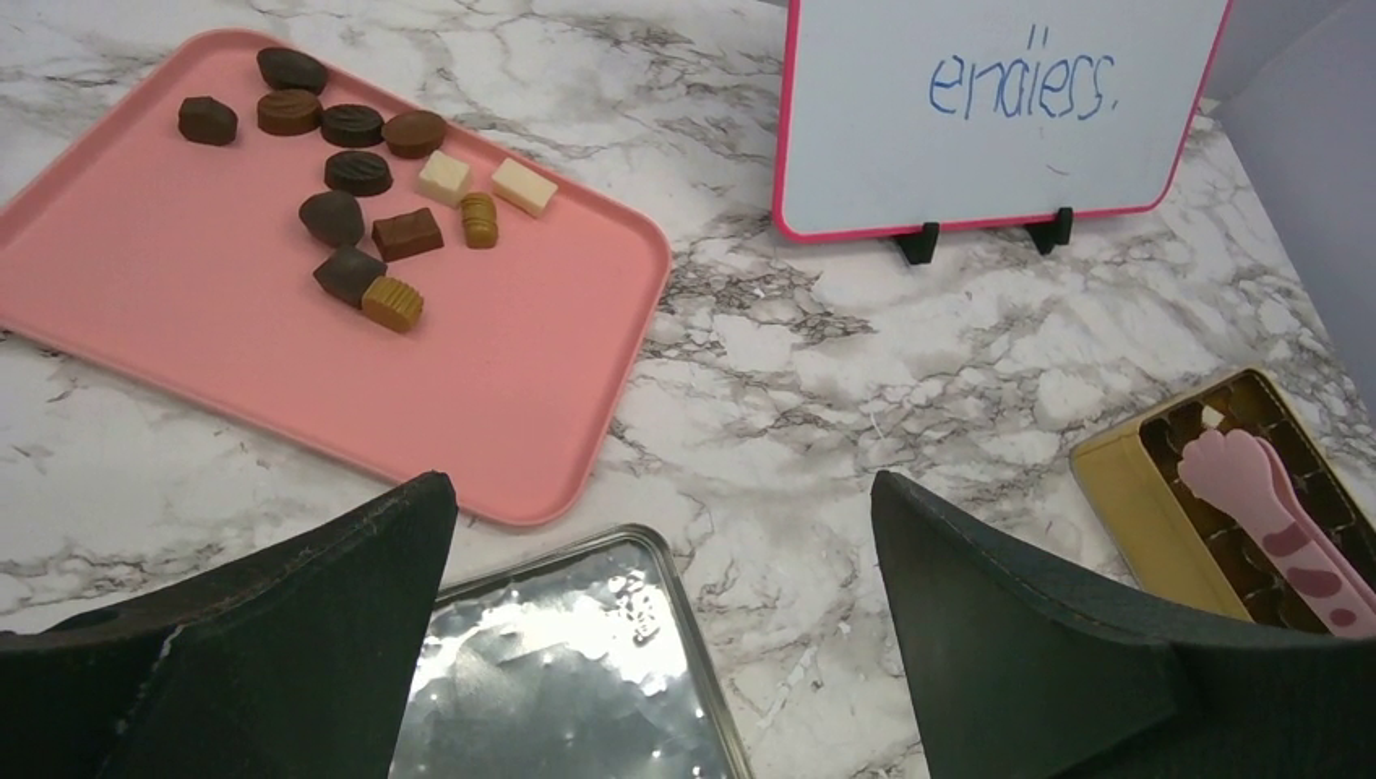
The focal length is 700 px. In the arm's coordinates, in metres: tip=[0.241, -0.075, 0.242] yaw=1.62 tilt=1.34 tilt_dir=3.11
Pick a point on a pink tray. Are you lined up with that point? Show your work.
Pink tray: at (159, 252)
Going straight down, the gripper lands at: (528, 633)
Offset right in the picture ≈ -0.204 m
Offset up in the picture ≈ 0.179 m
Picture right, in the arm's axes = (cos(yaw), sin(yaw)) = (cos(1.62), sin(1.62)) = (-0.049, 0.999)
Picture up, in the arm's axes = (-sin(yaw), cos(yaw)) = (-0.999, -0.049)
Move = offset right * picture right + offset up * picture up = -0.204 * (-0.049, 0.999) + 0.179 * (-0.999, -0.049) = (-0.169, -0.213) m
Target = tip + move = (0.241, -0.075) + (-0.169, -0.213) = (0.072, -0.288) m
Length of the move = sqrt((-0.169)^2 + (-0.213)^2) = 0.272 m
Lined up (within 0.02 m)? 0.272 >= 0.02, so no
